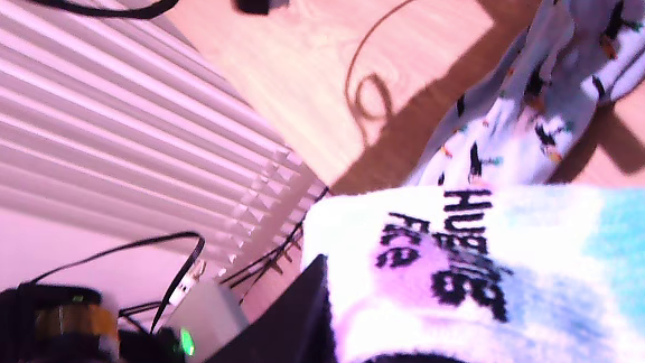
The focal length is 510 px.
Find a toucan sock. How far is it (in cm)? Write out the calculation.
Position in the image: (603, 27)
Opposite edges: (524, 33), (611, 101)
Size in the image = sqrt((611 - 524)^2 + (101 - 33)^2) = 110 px
True size: about 6.6 cm
Depth = focal length * true size / size in the image = 510 * 6.6 / 110 = 30.6 cm
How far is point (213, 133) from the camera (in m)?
1.12
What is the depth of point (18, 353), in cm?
33.3
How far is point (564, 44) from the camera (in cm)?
28.6
